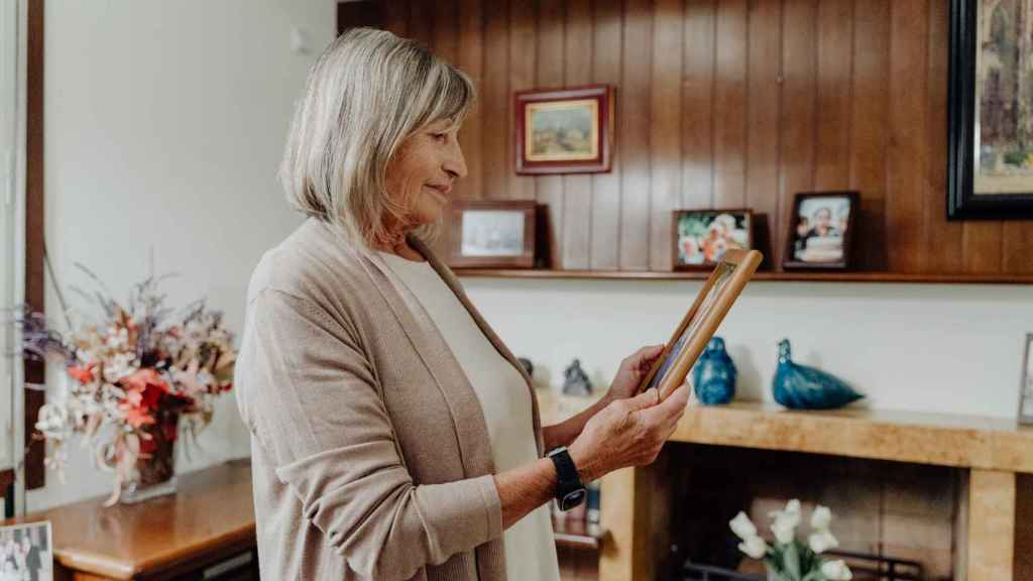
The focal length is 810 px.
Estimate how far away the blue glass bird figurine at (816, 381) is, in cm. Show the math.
Opposite edges: (779, 341), (860, 400)
Physical span ~ 27.7 cm
Span in the image = sqrt((860 - 779)**2 + (400 - 341)**2) = 100 px
Depth = focal length * physical span / span in the image = 810 * 27.7 / 100 = 224.4 cm
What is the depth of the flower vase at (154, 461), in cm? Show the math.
Opposite edges: (175, 412), (133, 503)
Physical span ~ 24.4 cm
Span in the image = sqrt((175 - 133)**2 + (503 - 412)**2) = 100 px
Depth = focal length * physical span / span in the image = 810 * 24.4 / 100 = 197.6 cm
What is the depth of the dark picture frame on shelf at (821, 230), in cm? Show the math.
Opposite edges: (821, 192), (821, 270)
Physical span ~ 22.1 cm
Span in the image = 270 - 192 = 78 px
Depth = focal length * physical span / span in the image = 810 * 22.1 / 78 = 229.5 cm
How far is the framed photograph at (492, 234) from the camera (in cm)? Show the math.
Opposite edges: (447, 237), (536, 236)
Physical span ~ 29.9 cm
Span in the image = sqrt((536 - 447)**2 + (237 - 236)**2) = 89 px
Depth = focal length * physical span / span in the image = 810 * 29.9 / 89 = 272.1 cm
